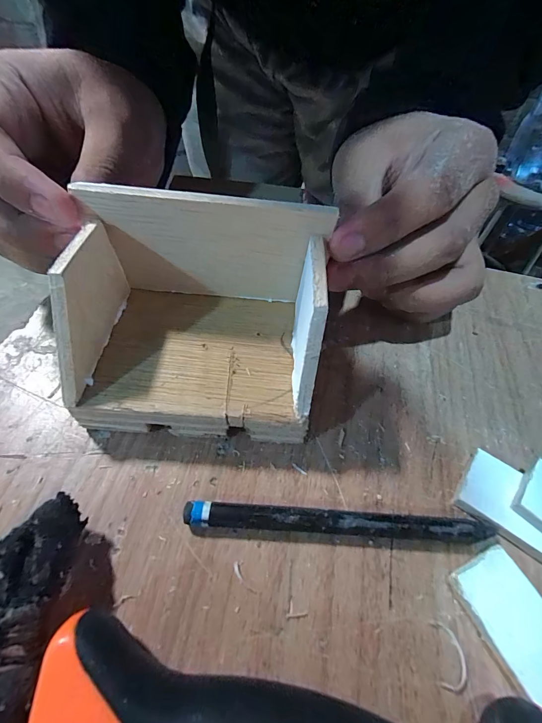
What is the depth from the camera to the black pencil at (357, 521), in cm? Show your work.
Opposite edges: (183, 514), (495, 533)
Physical size across the line of sight ≈ 10.4 cm
Apparent size = √((495 - 183)² + (533 - 514)²) = 313 px
Focal length ≈ 330 px
Distance from the camera = focal length × physical size / apparent size = 330 × 10.4 / 313 = 11.0 cm
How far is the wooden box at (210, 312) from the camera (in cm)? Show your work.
Opposite edges: (50, 308), (327, 308)
Physical size across the line of sight ≈ 9.7 cm
Apparent size = 327 - 50 = 277 px
Distance from the camera = focal length × physical size / apparent size = 330 × 9.7 / 277 = 11.6 cm
